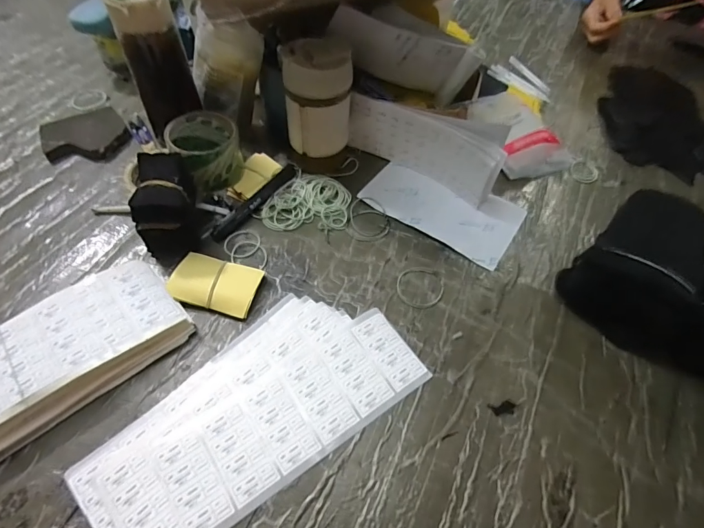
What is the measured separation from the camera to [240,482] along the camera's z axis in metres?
0.35

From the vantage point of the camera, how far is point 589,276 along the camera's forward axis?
1.422 ft

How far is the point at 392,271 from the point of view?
1.592 ft

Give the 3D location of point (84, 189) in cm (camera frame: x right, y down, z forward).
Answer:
(-35.1, -9.8, 53.6)

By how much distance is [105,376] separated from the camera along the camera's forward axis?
380 millimetres

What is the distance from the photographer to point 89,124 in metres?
0.57

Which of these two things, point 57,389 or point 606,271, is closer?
point 57,389

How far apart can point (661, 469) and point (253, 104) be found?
0.63 metres

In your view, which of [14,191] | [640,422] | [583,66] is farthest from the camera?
[583,66]

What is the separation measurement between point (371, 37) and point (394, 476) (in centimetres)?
48.4

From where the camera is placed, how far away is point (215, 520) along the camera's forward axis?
1.092 feet

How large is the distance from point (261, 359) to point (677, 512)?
395 mm

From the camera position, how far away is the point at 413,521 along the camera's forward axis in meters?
0.34

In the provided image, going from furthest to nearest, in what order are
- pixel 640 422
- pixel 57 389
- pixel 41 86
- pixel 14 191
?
pixel 41 86
pixel 14 191
pixel 640 422
pixel 57 389

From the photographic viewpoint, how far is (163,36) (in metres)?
0.47

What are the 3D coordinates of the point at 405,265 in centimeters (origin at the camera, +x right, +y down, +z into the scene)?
(6.5, 0.2, 49.1)

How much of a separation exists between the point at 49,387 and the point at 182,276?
15.2 centimetres

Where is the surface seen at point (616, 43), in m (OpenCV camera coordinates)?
(0.500, -0.417, 0.771)

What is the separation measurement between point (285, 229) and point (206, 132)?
0.548ft

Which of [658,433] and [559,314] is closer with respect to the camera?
[658,433]

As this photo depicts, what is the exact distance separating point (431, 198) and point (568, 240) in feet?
0.59

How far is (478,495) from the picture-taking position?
1.167 ft

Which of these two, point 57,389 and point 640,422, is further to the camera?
point 640,422
